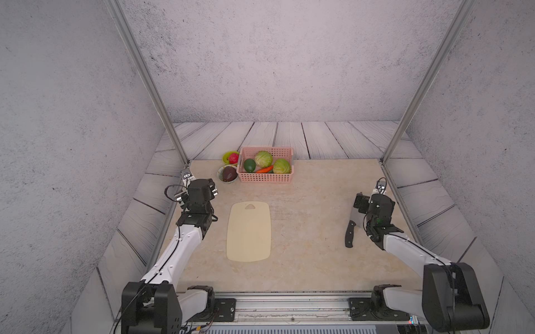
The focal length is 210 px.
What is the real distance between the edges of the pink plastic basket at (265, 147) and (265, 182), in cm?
22.6
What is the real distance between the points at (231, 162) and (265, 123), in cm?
29.2
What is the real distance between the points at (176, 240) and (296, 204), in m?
0.625
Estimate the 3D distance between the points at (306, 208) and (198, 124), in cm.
69.9
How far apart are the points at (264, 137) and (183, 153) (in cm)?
48.4
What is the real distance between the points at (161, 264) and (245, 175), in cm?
65.9
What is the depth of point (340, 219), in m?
0.984
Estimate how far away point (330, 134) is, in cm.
113.3
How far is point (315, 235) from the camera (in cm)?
93.5
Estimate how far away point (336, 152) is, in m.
1.233
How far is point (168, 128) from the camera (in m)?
1.067
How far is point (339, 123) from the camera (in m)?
1.082
